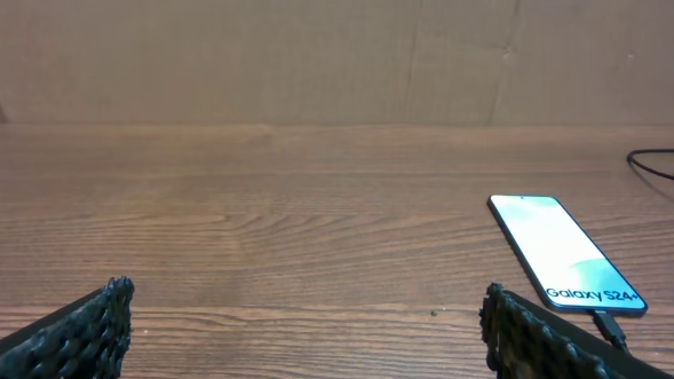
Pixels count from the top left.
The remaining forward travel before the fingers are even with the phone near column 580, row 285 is 16.4 cm.
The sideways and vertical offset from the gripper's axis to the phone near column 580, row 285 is 22.5 cm to the right and 14.6 cm down.
